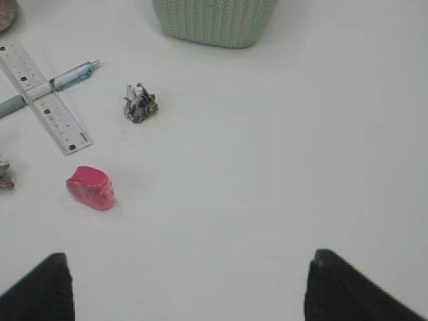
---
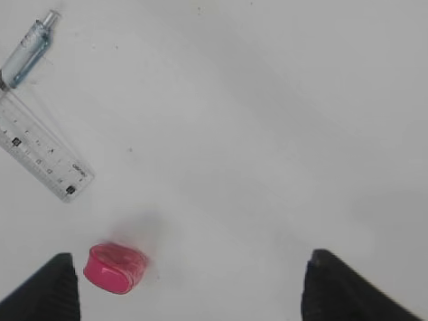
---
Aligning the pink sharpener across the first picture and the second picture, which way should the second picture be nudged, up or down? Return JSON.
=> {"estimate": "up"}
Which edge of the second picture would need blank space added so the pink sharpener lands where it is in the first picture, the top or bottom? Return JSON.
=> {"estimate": "bottom"}
